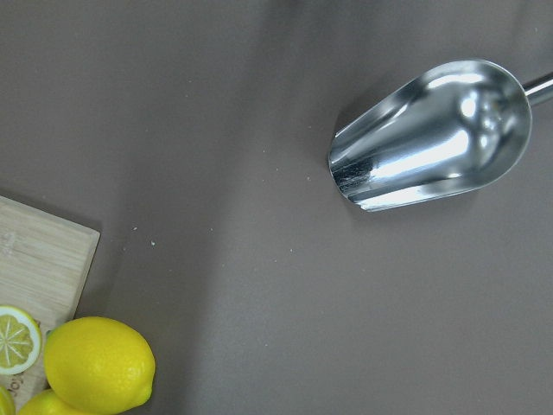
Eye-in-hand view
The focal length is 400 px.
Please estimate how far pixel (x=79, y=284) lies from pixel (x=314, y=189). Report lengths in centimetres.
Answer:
21.1 cm
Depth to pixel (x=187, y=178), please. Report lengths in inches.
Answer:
13.3 in
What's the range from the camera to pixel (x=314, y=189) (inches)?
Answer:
13.3 in
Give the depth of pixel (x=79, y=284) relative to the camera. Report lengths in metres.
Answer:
0.331 m
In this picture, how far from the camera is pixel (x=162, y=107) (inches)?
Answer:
13.0 in
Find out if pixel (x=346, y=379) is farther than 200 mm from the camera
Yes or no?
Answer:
yes
